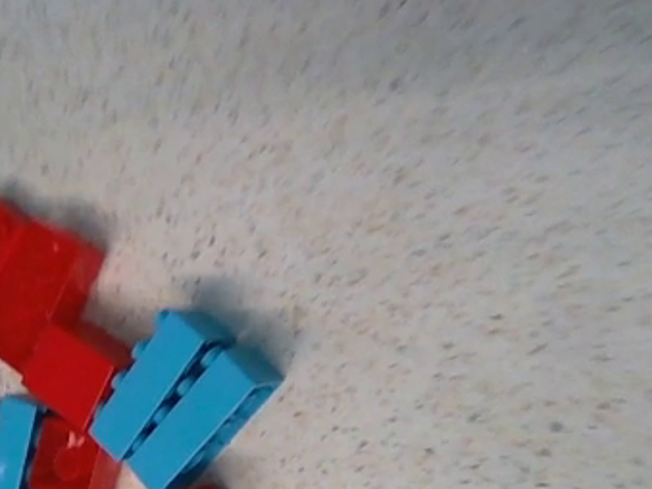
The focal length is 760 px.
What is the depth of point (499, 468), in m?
0.277
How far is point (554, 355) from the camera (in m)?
0.272
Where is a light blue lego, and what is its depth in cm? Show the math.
Location: (227, 395)
Edges: (145, 486), (261, 355)
Size in the image = sqrt((261 - 145)^2 + (486 - 355)^2) = 175 px
True size ≈ 6.9 cm
Depth = focal length * true size / size in the image = 760 * 6.9 / 175 = 30.0 cm
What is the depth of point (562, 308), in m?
0.272
